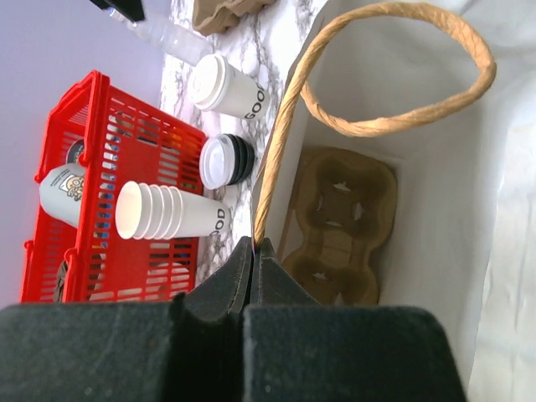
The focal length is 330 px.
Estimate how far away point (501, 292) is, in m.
0.308
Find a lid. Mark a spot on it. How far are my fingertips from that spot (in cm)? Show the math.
Where the fingertips would meet: pixel (256, 246), depth ≈ 14.9 cm
Lid: pixel (216, 161), depth ≈ 60.1 cm
Forward = object depth − fingertip depth = 60.1 − 14.9 = 45.2 cm
Right of the fingertips ≈ -9.2 cm
Down from the fingertips ≈ -9.9 cm
Straight-line distance = √(forward² + right² + down²) = √(45.2² + (-9.2)² + (-9.9)²) = 47.2 cm
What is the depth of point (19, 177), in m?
0.691
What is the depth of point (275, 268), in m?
0.105
